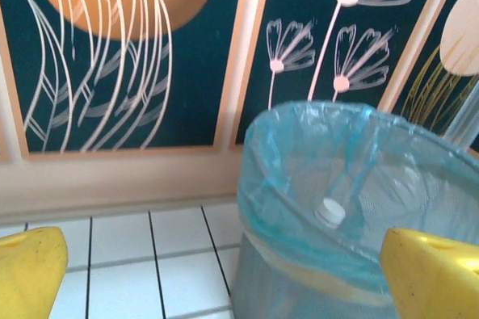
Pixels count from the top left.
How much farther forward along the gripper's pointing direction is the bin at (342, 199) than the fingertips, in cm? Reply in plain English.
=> The approach-axis offset between the TCP and the bin at (342, 199) is 29.6 centimetres.
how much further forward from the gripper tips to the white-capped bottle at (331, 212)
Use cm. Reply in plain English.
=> The remaining forward travel before the fingers are even with the white-capped bottle at (331, 212) is 26.1 centimetres.
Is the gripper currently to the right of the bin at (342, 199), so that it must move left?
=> no
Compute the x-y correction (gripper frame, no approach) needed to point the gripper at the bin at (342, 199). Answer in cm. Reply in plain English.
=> The alignment correction needed for the bin at (342, 199) in gripper coordinates is 17.4 centimetres right and 22.4 centimetres down.
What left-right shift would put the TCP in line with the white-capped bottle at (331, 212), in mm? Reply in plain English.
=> In the left-right direction, the white-capped bottle at (331, 212) is displaced from the claw by 147 millimetres right.
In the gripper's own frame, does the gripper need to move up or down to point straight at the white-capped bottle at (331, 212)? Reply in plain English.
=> In the end effector's frame, the vertical direction toward the white-capped bottle at (331, 212) is down.
